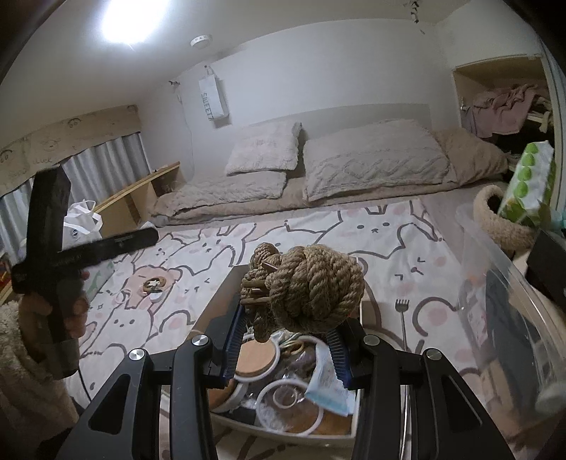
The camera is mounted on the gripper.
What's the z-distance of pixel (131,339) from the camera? About 453mm.
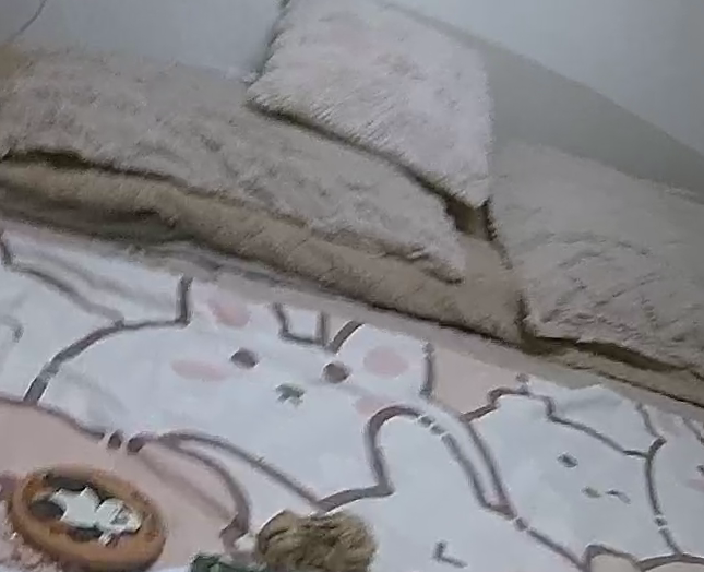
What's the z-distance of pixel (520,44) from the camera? About 1233mm.
